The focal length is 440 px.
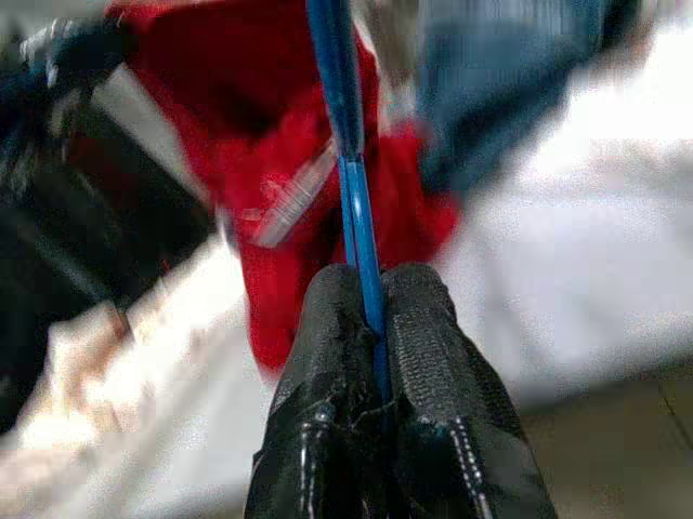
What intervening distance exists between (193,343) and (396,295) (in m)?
0.548

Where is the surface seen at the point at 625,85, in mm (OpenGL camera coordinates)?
(176, 106, -276)

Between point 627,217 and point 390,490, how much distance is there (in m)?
0.221

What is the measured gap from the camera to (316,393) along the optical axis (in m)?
0.059

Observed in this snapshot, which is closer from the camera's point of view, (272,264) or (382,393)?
(382,393)

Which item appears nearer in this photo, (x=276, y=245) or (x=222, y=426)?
(x=276, y=245)

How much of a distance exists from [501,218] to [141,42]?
24.1 cm

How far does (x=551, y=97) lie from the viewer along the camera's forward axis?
0.982 ft

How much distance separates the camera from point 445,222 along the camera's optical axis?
0.341 metres

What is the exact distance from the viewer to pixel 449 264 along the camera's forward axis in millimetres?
308

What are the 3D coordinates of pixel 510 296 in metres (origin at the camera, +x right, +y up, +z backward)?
(0.091, -0.025, -0.244)

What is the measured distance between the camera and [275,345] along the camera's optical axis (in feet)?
1.000

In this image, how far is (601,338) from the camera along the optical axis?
0.188m

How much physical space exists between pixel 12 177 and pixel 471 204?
0.297 metres

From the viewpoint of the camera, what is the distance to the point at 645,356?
17.0 centimetres

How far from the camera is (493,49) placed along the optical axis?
0.375 metres

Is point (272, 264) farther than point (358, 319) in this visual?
Yes
